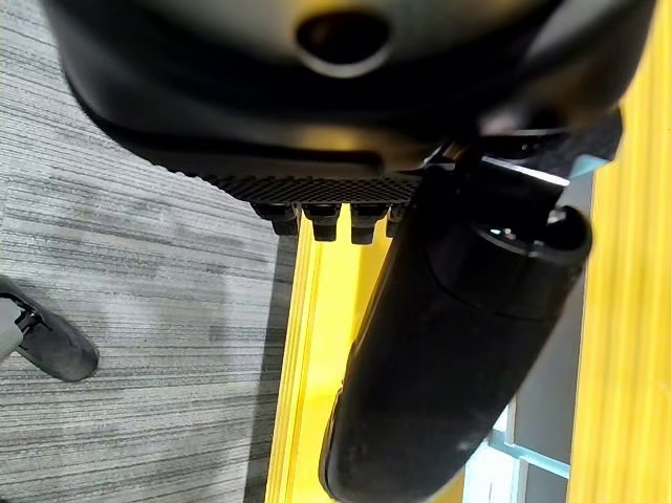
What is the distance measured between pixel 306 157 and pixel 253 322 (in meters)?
0.653

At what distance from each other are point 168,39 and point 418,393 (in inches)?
3.35

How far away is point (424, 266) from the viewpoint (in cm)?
6.8

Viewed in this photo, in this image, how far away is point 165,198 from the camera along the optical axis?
22.06 inches

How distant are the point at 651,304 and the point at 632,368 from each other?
0.130 ft

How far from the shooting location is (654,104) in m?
0.196

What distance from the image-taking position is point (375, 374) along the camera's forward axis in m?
0.081

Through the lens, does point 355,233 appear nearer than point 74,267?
Yes

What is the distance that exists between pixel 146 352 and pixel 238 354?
0.533ft

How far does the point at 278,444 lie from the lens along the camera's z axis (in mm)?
498

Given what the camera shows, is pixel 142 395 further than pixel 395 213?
Yes

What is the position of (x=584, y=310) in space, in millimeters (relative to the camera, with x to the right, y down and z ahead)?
(160, 30, 216)

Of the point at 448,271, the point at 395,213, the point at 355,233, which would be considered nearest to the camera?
the point at 448,271

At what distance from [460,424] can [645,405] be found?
0.176m

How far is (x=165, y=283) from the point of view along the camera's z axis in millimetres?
564

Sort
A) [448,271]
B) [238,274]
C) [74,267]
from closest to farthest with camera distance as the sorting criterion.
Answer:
1. [448,271]
2. [74,267]
3. [238,274]

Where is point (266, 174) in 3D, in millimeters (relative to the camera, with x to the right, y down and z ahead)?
(-18, -19, 67)

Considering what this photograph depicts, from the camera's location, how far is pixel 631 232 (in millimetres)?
197

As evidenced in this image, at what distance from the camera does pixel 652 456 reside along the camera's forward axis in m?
0.176

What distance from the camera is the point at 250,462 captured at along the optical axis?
67.2 centimetres

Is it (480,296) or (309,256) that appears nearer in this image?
(480,296)

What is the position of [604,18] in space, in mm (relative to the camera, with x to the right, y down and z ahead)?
(31, -30, 38)

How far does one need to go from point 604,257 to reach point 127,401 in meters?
0.676
